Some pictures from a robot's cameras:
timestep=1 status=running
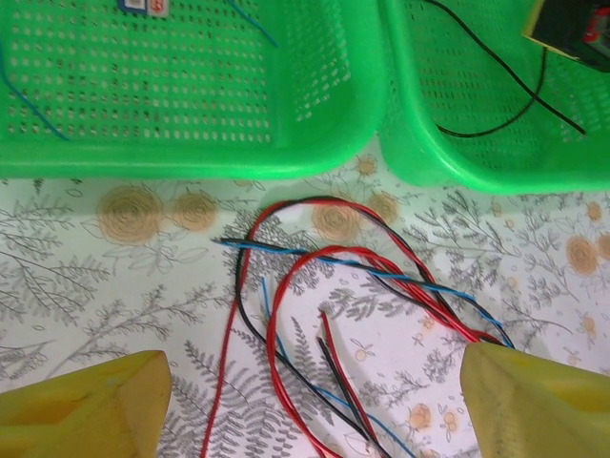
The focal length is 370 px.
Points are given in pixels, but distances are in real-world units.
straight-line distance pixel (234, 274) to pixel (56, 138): 5.7 in
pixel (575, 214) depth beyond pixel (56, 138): 5.3 in
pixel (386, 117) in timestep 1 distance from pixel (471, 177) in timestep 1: 3.5 in
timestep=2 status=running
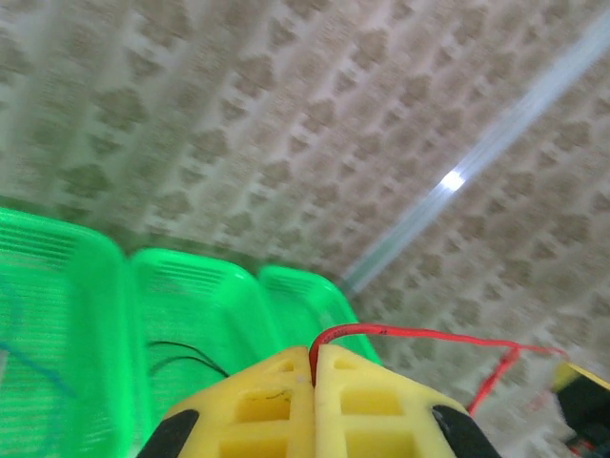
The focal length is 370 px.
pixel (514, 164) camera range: 32.6 in
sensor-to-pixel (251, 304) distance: 29.0 in
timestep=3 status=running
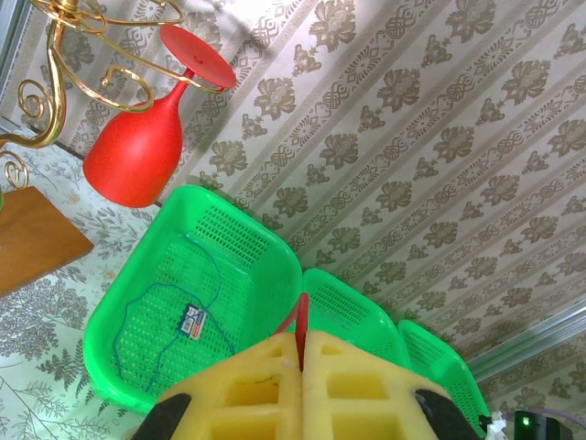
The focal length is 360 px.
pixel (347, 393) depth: 2.9 in
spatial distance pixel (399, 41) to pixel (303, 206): 12.5 in
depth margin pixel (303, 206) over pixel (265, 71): 5.5 in
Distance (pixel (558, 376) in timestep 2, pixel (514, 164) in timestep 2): 21.6 in
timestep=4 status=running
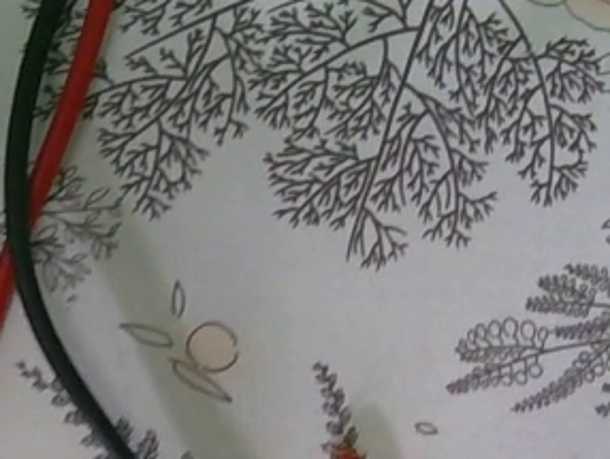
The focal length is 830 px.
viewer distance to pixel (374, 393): 4.8 in
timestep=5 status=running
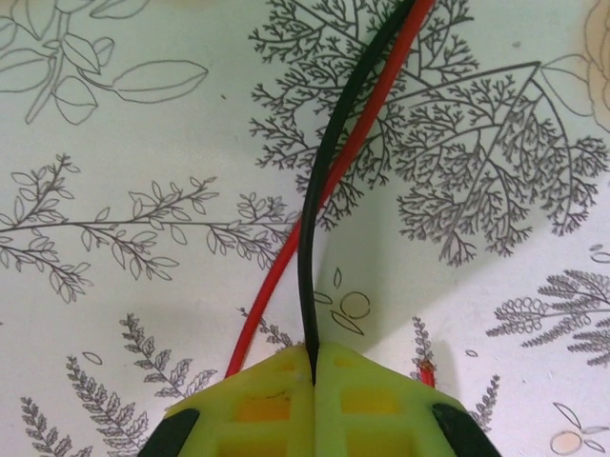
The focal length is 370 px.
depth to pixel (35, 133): 3.2 in
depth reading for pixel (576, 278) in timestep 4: 5.0 in
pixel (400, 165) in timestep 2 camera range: 32.4 in
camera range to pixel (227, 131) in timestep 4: 4.7 in
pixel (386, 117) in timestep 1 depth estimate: 10.9 in
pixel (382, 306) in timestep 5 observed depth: 3.6 in
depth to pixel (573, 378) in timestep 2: 15.8 in
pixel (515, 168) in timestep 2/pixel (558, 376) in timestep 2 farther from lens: pixel (515, 168) in timestep 2
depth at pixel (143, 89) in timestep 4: 4.7 in
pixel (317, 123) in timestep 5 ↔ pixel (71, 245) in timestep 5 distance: 2.5 in
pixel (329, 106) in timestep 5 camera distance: 3.2 in
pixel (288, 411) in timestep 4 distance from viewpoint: 4.7 in
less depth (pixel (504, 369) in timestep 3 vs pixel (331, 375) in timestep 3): pixel (331, 375) in timestep 3
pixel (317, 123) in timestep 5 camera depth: 3.2 in
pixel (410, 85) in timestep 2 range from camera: 26.7 in
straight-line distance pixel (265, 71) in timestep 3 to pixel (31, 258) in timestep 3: 15.9 in
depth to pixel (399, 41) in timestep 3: 20.4 in
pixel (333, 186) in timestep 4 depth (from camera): 4.8 in
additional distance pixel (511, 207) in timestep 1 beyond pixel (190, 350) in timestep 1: 4.3 in
